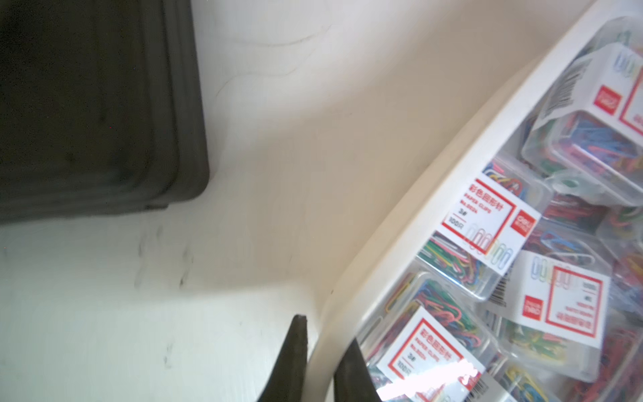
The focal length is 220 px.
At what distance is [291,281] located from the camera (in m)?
0.137

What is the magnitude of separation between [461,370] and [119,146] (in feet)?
0.587

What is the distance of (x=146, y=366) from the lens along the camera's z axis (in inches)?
5.04

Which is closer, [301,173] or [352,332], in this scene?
[352,332]

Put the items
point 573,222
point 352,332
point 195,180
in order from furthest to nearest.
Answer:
point 573,222, point 195,180, point 352,332

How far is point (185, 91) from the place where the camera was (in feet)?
0.338

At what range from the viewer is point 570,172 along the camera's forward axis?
0.378 ft

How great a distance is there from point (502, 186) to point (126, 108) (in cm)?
17.5

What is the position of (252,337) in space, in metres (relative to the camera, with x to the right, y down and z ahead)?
(-0.040, 0.077, 0.134)

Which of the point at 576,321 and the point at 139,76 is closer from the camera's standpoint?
the point at 139,76

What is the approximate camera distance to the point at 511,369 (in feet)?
0.394

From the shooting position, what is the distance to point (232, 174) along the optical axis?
136 mm

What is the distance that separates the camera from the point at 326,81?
142 mm

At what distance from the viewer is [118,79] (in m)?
0.074

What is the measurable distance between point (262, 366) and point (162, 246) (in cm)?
8.9

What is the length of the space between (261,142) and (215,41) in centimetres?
6.5

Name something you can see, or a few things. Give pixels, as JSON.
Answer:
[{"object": "shallow white plastic storage box", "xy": [407, 219]}]

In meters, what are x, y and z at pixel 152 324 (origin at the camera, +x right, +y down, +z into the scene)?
(-0.097, 0.067, 0.129)
